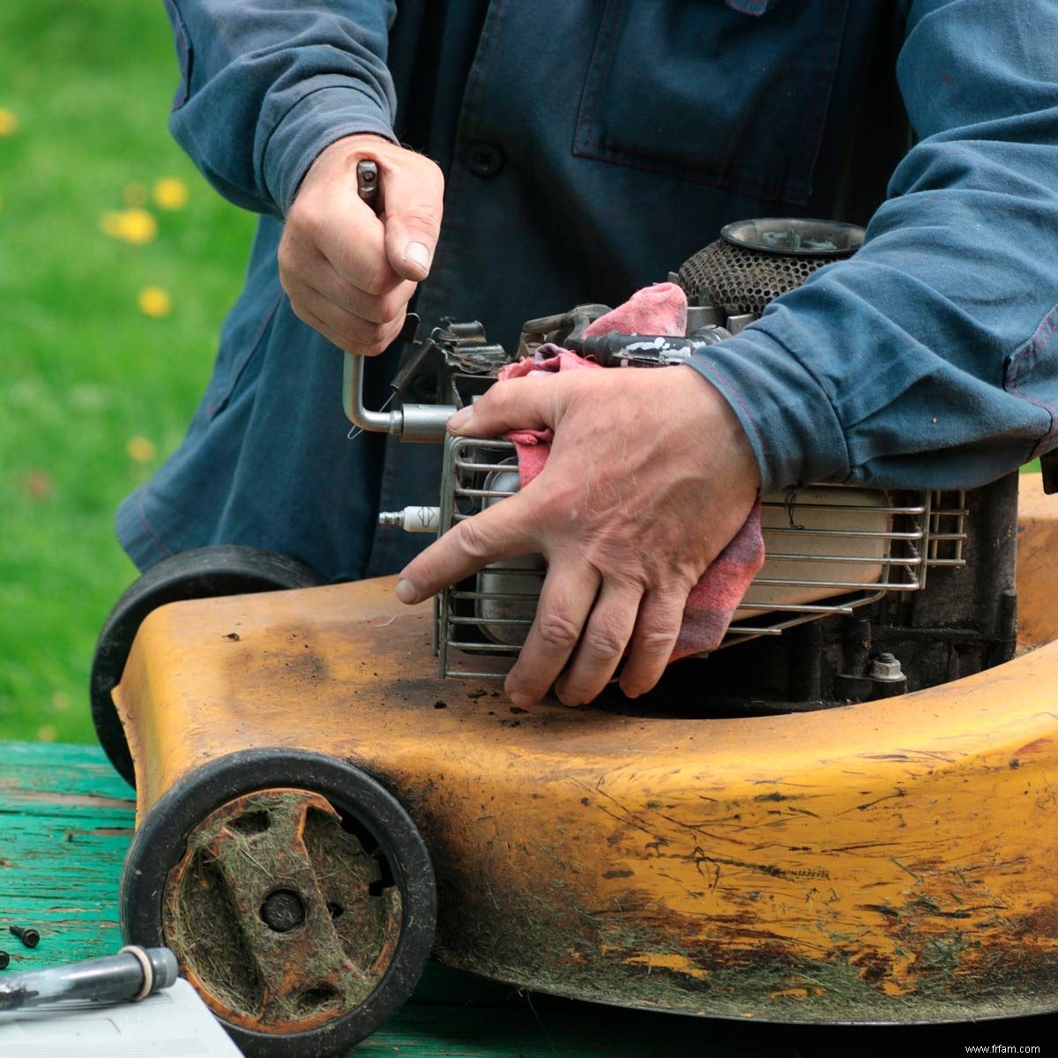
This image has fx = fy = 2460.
Give me the width of the lawn mower engine, please. Roughly is fine. Reply in plain English. From the image, the width of the lawn mower engine is estimated at 0.4 m.
Camera-wise, the rubber tire at column 167, row 589 or the pink rag, which is closer? Reply in plain English. In the depth comparison of the rubber tire at column 167, row 589 and the pink rag, the closer one is the pink rag.
How far from the camera would you say the perforated metal cover is? Roughly is fine. Reply in plain English. From where the picture was taken, the perforated metal cover is about 1.3 m away.
In the actual world, the pink rag at column 744, row 543 is how far from the perforated metal cover at column 742, row 276? Roughly is fine. Reply in plain English. The 3D distance between the pink rag at column 744, row 543 and the perforated metal cover at column 742, row 276 comes to 0.2 m.
How far off is the lawn mower engine from whoever took this picture? Roughly is fine. Reply in plain English. From where the picture was taken, the lawn mower engine is about 1.3 m away.
